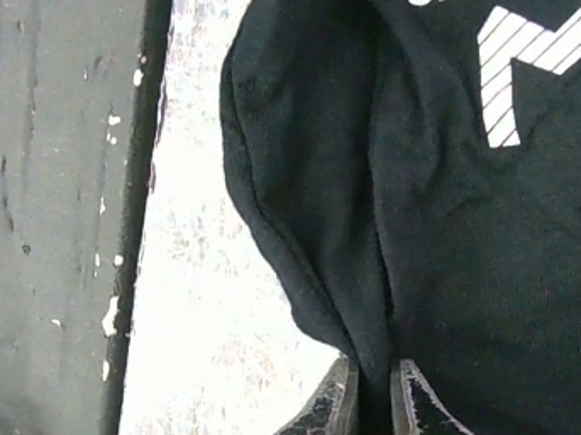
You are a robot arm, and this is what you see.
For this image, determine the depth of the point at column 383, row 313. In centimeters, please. 14.2 centimeters
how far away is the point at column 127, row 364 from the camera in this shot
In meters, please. 0.210 meters
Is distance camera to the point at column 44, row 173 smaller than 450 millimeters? yes
